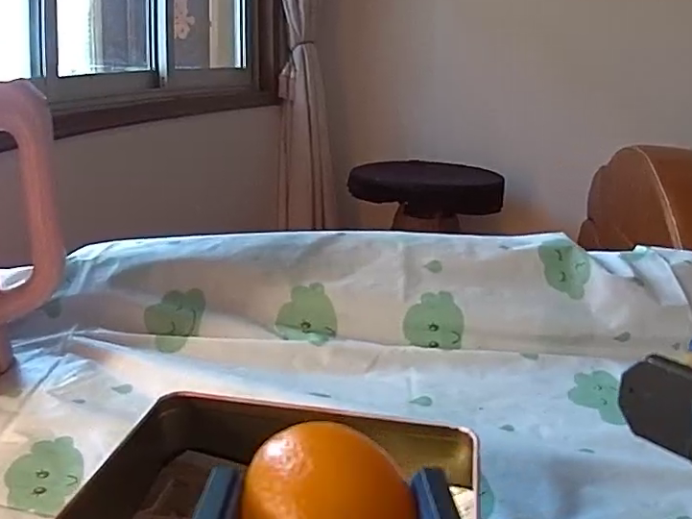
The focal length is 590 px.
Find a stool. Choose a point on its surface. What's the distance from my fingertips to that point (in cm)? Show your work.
Where the fingertips would meet: at (326, 489), depth ≈ 13.1 cm
Stool: at (431, 192), depth ≈ 200.9 cm
Forward = object depth - fingertip depth = 200.9 - 13.1 = 187.8 cm
Right of the fingertips ≈ 36.8 cm
Down from the fingertips ≈ -54.2 cm
Distance = √(forward² + right² + down²) = √(187.8² + 36.8² + (-54.2)²) = 198.9 cm
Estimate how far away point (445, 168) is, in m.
2.264
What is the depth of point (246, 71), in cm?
215.1
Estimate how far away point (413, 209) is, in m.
2.108
